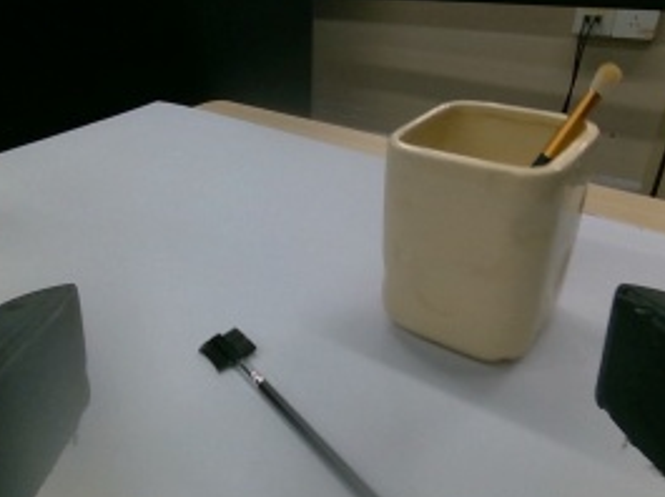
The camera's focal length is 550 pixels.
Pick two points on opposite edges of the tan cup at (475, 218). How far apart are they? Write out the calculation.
Physical size ≈ 13.0 cm
Endpoints: (449, 344), (500, 106)
Apparent size = √((500 - 449)² + (344 - 106)²) = 243 px
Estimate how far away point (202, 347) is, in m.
0.307
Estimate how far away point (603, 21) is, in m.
1.263
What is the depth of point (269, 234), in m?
0.415
